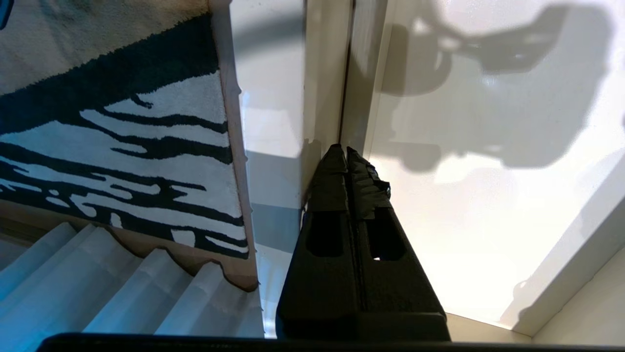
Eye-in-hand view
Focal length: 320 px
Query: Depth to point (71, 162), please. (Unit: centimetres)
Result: 78.7
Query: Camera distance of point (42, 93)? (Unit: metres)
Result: 0.670
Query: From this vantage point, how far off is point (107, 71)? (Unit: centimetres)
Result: 59.9
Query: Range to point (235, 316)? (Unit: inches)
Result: 33.8
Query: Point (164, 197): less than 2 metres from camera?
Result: Yes.
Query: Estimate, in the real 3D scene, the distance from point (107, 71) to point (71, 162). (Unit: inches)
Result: 13.1
